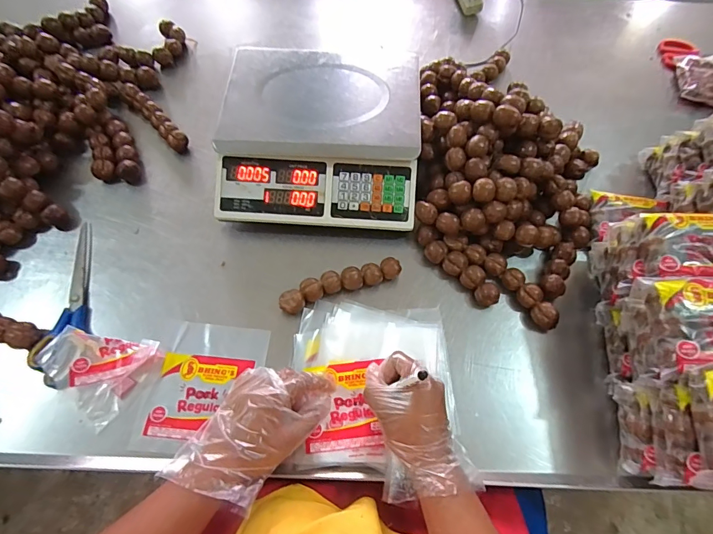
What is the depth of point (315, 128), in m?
0.626
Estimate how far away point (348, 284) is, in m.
0.593
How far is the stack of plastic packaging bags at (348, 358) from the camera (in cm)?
55.6
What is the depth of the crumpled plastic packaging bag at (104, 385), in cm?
55.6
